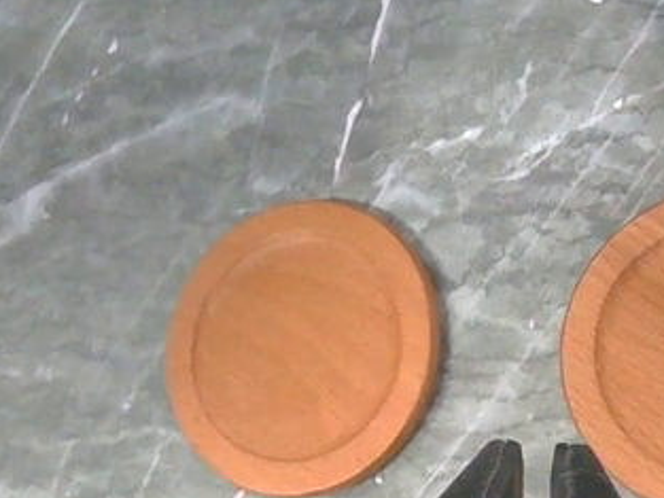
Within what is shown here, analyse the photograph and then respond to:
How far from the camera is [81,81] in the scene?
0.363m

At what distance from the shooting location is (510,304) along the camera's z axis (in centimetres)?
26.4

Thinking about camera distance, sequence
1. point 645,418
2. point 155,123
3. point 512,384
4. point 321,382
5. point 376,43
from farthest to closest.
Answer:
point 155,123 → point 376,43 → point 321,382 → point 512,384 → point 645,418

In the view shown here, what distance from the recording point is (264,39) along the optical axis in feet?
1.083

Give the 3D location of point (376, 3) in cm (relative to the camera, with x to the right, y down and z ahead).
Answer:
(1.6, -7.9, 31.3)

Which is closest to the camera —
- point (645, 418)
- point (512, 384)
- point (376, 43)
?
point (645, 418)

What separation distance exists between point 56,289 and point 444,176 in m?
0.142

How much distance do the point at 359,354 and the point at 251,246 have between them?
0.052 metres

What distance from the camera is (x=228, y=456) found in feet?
0.942

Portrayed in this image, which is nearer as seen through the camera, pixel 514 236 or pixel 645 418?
pixel 645 418

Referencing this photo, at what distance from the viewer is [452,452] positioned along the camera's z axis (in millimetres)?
260

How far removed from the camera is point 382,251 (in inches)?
11.06

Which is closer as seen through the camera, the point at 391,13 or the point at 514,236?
the point at 514,236

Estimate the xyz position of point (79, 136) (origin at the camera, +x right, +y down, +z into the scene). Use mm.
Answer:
(-84, -38, 357)

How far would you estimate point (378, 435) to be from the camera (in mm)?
265

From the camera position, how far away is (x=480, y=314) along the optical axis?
10.51 inches

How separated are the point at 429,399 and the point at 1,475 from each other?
0.154 meters

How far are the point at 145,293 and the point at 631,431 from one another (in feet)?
0.554

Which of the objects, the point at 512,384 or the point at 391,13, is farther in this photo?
the point at 391,13

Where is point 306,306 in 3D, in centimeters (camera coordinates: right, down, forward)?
(-0.7, 1.8, 28.9)

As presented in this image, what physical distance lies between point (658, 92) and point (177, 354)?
16.7 centimetres

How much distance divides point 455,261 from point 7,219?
0.170 m

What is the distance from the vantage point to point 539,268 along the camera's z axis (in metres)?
0.262
